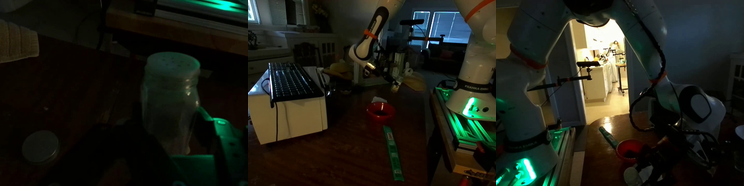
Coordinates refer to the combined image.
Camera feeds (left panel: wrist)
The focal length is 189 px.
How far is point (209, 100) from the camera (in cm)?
33.8
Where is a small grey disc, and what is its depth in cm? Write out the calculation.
Location: (40, 147)
Opposite edges: (32, 133), (49, 162)
Span in pixels = √((49 − 32)² + (162 − 133)²) = 34 px
Real span ≈ 4.5 cm
Distance from the camera = focal length × real span / span in pixels = 189 × 4.5 / 34 = 25.0 cm
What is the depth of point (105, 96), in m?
0.316
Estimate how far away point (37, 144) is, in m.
0.242
